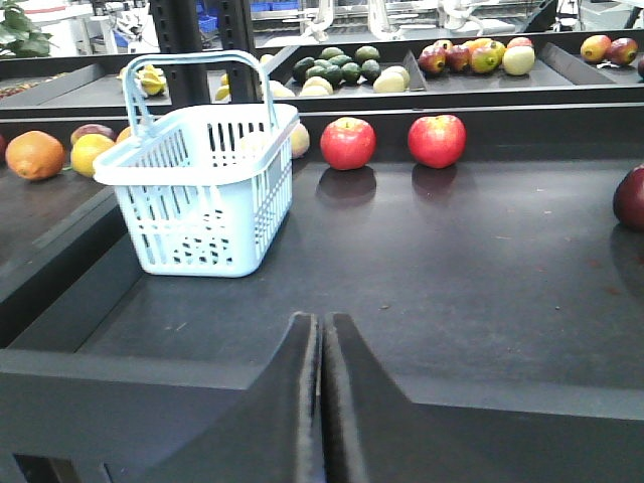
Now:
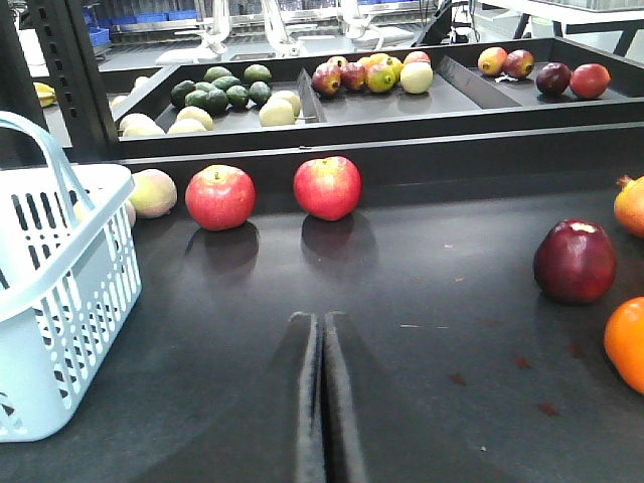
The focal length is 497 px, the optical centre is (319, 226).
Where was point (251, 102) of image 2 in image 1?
[362, 78]
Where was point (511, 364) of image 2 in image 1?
[586, 265]
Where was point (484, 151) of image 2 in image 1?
[579, 119]
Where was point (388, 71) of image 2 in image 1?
[492, 54]
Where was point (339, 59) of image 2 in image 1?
[445, 42]
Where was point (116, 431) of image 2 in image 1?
[288, 277]
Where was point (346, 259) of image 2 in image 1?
[451, 194]
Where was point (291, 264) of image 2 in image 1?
[404, 195]
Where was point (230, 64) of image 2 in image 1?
[344, 46]
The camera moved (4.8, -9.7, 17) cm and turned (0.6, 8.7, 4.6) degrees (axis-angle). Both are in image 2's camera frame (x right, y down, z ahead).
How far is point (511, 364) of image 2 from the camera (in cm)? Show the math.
Same point in image 1: (586, 265)
Lens distortion: small
Without the rotation = (586, 265) rotated by (-0.6, -8.7, -4.6) degrees = (498, 250)
Disparity in y = 250 − 364 = -114 px
Pixels from centre = 250 − 226 = 24 px
Depth = (focal length × move down − pixels from centre × move ahead) / disparity = (497 × (-9.7) − 24 × 17) / (-114) = (-4820.9 − 408) / (-114) = -5228.9 / (-114) = 45.9 cm
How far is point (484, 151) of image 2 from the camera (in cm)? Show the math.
Same point in image 1: (579, 119)
Lens distortion: small
Without the rotation = (579, 119) rotated by (-0.6, -8.7, -4.6) degrees = (481, 115)
Disparity in y = 115 − 151 = -36 px
Pixels from centre = 115 − 226 = -111 px
Depth = (focal length × move down − pixels from centre × move ahead) / disparity = (497 × (-9.7) − (-111) × 17) / (-36) = (-4820.9 − (-1887)) / (-36) = -2933.9 / (-36) = 81.5 cm
